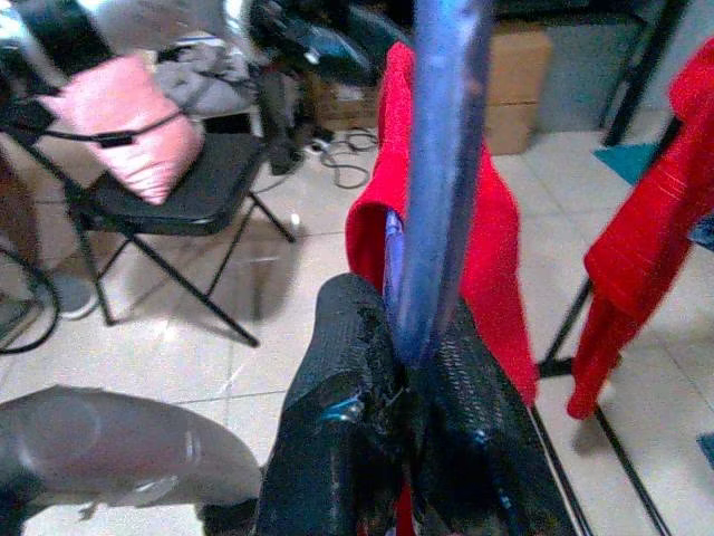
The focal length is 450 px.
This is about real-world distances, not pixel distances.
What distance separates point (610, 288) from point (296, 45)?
533mm

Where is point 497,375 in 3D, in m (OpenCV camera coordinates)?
(0.020, 0.016, 0.064)

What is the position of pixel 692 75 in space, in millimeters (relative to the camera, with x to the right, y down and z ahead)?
(409, -227, 542)

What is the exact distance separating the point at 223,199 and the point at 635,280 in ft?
2.476

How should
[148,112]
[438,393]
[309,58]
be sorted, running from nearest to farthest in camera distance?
1. [438,393]
2. [309,58]
3. [148,112]

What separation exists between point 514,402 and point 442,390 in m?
0.010

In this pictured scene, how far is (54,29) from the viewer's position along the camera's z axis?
28.1 cm

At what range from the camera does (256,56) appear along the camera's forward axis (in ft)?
0.922

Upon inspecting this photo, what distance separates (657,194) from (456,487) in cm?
58.2

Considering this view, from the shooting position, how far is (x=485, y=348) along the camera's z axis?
6.8 centimetres

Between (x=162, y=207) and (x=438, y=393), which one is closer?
(x=438, y=393)

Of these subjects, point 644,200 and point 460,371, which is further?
point 644,200

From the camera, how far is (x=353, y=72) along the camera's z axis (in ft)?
0.807

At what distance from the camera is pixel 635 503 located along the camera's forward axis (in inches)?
33.84

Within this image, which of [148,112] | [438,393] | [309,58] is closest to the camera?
[438,393]

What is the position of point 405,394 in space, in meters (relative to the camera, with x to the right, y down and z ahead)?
(0.007, 0.019, 0.066)

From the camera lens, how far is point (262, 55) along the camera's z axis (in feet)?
0.915

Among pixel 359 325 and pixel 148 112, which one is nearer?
pixel 359 325

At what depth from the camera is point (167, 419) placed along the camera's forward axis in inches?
15.98

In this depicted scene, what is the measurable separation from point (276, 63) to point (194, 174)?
2.657 feet

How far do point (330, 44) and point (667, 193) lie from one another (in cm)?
45.7

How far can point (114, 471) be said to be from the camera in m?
0.353

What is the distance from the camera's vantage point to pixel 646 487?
2.888 feet
